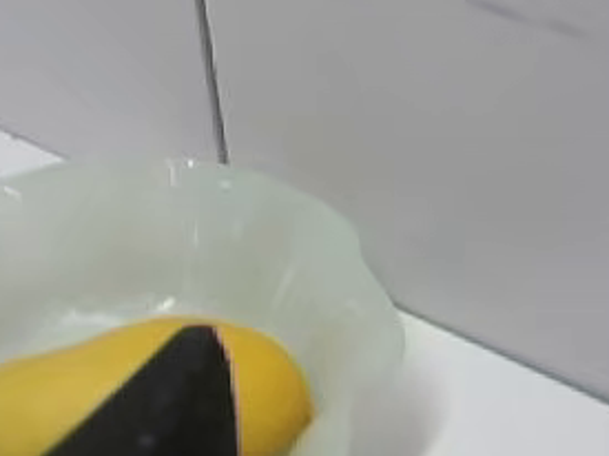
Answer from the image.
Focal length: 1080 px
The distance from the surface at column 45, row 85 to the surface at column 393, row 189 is 19.6 cm.
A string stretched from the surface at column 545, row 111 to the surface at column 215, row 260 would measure 17.5 cm.
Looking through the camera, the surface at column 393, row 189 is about 42.5 cm away.
